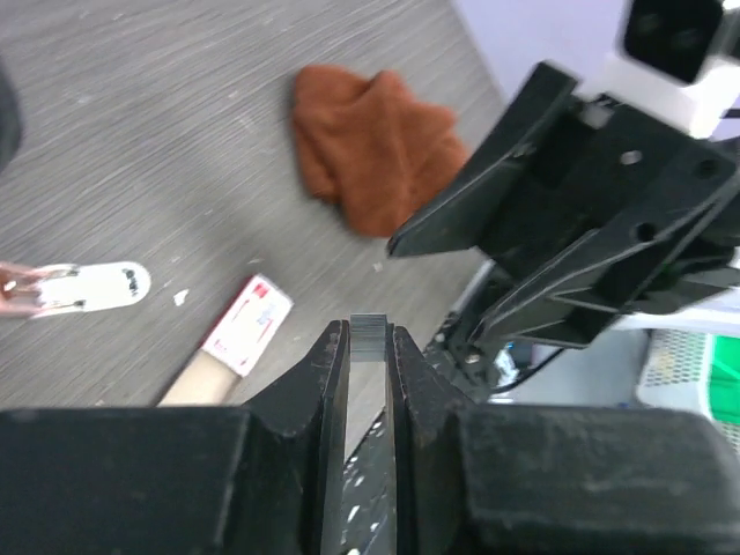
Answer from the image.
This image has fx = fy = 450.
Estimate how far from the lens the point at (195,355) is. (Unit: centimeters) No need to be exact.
Looks like 31 centimeters.
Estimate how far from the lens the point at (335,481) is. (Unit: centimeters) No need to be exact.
Looks like 9 centimeters.
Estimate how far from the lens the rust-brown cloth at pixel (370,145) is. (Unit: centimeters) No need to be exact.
Looks like 39 centimeters.
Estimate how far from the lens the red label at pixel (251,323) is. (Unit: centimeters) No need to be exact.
Looks like 34 centimeters.
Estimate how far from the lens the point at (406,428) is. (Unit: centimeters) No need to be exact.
Looks like 6 centimeters.
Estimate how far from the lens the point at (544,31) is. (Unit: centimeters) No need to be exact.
Looks like 58 centimeters.
